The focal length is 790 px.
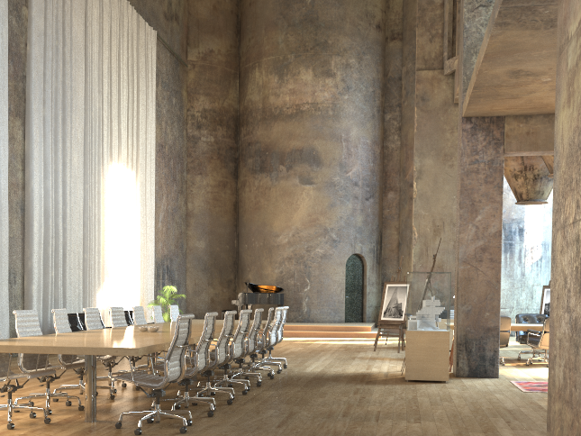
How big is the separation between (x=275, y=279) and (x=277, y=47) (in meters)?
7.53

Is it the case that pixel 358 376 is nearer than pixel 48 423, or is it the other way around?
pixel 48 423

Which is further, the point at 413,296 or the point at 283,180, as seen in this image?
the point at 413,296

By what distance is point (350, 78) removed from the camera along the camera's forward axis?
87.5 feet

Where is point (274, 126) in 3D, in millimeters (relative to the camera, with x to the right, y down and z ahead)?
(-553, -2938, 26582)

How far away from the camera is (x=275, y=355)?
1571 centimetres

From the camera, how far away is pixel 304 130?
26.2 metres

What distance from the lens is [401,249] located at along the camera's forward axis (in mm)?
27114

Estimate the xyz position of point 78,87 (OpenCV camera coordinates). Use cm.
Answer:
(-463, -282, 1761)

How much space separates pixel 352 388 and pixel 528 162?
40.0ft

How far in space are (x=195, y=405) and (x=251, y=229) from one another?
18665 mm

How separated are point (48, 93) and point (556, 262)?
12.9m

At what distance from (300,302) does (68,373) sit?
1467 cm

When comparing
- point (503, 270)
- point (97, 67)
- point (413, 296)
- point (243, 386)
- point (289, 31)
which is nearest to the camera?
point (243, 386)

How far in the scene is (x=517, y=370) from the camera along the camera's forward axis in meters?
13.1

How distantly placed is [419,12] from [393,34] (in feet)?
28.3

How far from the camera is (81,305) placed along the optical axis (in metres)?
17.3

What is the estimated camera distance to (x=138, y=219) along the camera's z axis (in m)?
21.2

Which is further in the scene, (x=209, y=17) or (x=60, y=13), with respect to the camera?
(x=209, y=17)

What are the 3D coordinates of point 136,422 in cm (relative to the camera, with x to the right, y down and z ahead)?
(-142, 188, 708)

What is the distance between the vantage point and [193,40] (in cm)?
2741

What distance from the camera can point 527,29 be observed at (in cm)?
835

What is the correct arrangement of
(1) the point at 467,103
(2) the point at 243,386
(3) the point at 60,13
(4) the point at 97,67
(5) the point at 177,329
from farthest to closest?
(4) the point at 97,67
(3) the point at 60,13
(1) the point at 467,103
(2) the point at 243,386
(5) the point at 177,329
